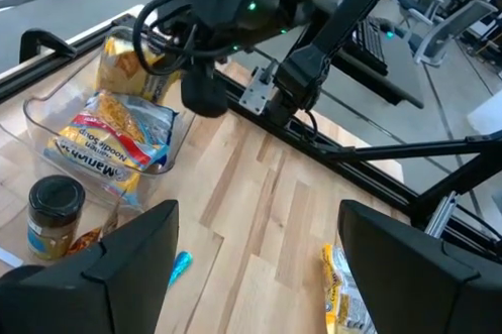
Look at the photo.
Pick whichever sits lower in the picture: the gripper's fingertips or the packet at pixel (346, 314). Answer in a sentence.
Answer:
In the picture, the packet at pixel (346, 314) appears lower than the gripper's fingertips.
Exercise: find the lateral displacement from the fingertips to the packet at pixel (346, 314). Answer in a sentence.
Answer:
Measured sideways from the fingers, the position of the packet at pixel (346, 314) is 13.8 cm to the right.
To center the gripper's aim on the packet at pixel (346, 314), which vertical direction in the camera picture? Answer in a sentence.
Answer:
In the wrist camera image, pointing straight at the packet at pixel (346, 314) requires the gripper to move down.
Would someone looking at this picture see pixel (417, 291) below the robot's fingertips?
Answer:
Yes.
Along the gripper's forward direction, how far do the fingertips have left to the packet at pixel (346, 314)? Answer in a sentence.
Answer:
Along the gripper's pointing direction, the packet at pixel (346, 314) lies ahead of the fingertips by 23.1 cm.
